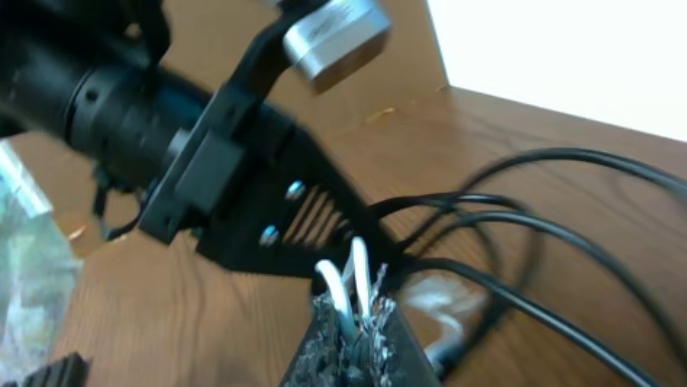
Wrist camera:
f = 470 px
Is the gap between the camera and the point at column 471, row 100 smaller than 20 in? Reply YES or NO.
NO
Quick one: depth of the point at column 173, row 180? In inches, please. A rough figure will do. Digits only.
7
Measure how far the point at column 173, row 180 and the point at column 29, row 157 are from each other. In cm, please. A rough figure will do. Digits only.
81
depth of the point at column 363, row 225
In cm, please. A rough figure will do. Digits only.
20
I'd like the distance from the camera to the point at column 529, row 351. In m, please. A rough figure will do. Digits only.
0.37
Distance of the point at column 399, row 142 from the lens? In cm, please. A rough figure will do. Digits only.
83
